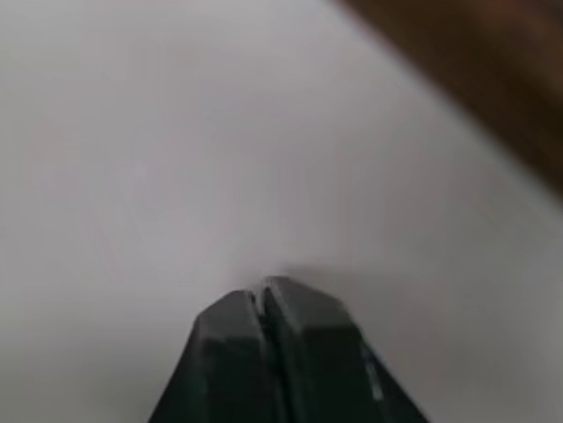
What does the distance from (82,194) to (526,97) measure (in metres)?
0.07

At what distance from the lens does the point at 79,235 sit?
0.11 m

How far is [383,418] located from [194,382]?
0.71 inches

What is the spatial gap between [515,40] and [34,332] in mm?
87

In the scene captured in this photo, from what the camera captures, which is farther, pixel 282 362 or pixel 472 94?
pixel 472 94

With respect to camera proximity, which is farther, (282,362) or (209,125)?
(209,125)

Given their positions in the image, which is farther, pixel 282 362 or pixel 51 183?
pixel 51 183

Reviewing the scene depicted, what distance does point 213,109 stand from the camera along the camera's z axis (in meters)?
0.12

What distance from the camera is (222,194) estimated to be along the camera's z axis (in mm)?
113

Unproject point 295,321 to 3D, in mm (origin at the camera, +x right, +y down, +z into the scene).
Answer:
(1, 12, 77)

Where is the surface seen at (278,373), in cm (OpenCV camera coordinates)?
(0.0, 1.6, 7.4)

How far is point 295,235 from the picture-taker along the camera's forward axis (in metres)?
0.11

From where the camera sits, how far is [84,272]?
4.14 inches

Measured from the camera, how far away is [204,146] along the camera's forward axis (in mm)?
115

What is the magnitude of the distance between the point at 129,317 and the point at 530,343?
5.7 cm

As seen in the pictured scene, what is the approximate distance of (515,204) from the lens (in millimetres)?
117

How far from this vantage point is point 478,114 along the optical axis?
0.403 feet

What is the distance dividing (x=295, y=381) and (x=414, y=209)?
0.169ft

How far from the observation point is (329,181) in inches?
4.55

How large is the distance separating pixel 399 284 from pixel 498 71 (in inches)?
1.55

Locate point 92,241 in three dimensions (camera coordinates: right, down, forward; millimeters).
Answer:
(-28, 4, 107)
